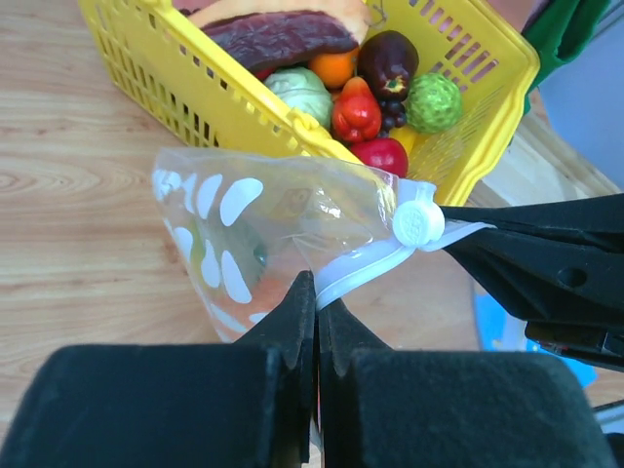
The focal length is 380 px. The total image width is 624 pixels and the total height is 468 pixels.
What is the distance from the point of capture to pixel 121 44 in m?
0.391

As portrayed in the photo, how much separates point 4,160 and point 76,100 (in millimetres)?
112

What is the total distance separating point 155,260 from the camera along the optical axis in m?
0.457

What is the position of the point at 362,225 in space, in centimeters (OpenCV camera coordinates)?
(1.6, -0.4, 13.7)

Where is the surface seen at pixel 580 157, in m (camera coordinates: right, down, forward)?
(0.518, -0.158, 0.742)

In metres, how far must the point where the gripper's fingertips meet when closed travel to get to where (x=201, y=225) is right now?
0.095

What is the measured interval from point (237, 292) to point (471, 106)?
43.8cm

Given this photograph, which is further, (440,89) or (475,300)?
(475,300)

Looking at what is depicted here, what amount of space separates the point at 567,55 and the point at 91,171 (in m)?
0.573

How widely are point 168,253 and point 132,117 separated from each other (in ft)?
0.631

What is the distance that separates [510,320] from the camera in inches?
24.11

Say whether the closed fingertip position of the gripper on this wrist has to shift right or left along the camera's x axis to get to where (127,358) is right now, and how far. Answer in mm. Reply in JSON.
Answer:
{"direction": "left", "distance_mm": 16}

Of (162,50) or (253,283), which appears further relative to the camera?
(162,50)

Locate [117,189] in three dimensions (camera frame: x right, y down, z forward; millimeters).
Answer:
(-248, -59, 467)

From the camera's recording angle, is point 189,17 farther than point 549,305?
Yes

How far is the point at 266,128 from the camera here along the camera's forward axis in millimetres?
339

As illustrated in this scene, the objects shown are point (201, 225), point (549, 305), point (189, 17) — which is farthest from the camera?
point (189, 17)

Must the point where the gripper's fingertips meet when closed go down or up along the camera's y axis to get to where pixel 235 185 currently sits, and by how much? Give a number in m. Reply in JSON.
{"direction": "up", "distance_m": 0.044}

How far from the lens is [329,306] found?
4.28 inches

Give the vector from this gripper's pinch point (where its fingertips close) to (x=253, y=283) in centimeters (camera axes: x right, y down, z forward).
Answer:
(-3.1, 0.4, 4.2)

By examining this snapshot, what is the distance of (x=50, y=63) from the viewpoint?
483 millimetres

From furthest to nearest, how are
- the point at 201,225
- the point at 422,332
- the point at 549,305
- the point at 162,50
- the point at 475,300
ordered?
the point at 475,300
the point at 422,332
the point at 162,50
the point at 201,225
the point at 549,305

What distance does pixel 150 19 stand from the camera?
12.66 inches

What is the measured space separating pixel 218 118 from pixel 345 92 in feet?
0.539

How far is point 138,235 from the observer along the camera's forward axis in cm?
46.0

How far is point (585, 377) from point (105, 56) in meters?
0.859

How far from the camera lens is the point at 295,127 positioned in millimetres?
293
